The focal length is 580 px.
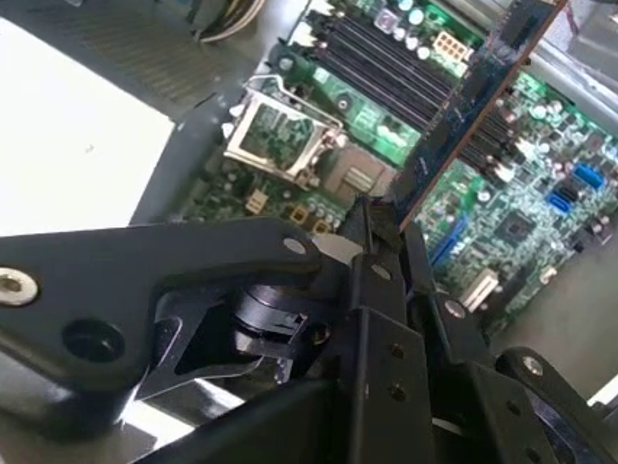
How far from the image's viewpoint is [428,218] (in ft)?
1.31

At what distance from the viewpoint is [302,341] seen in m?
0.11

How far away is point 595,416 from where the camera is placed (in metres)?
0.10

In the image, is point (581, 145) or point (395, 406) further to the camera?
point (581, 145)

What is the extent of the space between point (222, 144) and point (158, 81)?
132 millimetres

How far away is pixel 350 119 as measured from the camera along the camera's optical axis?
38.0cm

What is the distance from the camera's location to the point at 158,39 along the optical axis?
32.0 cm

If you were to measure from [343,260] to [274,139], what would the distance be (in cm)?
27.6

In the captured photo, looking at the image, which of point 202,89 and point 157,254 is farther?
point 202,89

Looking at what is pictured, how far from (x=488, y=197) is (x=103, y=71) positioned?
0.823 feet

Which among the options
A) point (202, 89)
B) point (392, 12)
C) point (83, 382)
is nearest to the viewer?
point (83, 382)

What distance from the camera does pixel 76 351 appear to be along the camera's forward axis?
0.07 meters

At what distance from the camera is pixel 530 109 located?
1.172 feet

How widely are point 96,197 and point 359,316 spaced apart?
204 mm

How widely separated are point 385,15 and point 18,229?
0.754 ft

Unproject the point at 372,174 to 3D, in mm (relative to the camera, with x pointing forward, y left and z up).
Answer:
(391, -43, 39)

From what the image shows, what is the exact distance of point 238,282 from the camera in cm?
9.8

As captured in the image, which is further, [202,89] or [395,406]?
[202,89]

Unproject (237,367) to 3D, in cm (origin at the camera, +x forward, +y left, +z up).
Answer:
(10.5, 1.3, -2.5)

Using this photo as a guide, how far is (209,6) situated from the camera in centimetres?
37.3

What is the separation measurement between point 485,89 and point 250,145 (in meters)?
0.26

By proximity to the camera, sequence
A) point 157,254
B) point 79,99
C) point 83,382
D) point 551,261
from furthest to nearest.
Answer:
point 551,261
point 79,99
point 157,254
point 83,382

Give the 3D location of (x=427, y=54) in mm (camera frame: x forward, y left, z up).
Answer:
(344, -71, 106)
